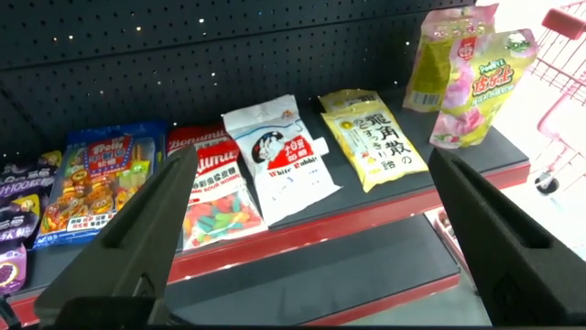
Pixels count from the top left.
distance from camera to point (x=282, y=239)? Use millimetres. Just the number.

472

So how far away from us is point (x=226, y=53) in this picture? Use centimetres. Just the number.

54.2

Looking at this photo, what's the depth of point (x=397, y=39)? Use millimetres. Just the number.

626

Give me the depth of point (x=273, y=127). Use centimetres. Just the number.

54.3

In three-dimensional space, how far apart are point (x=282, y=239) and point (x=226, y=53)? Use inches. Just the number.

13.6

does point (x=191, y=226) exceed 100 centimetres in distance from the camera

No

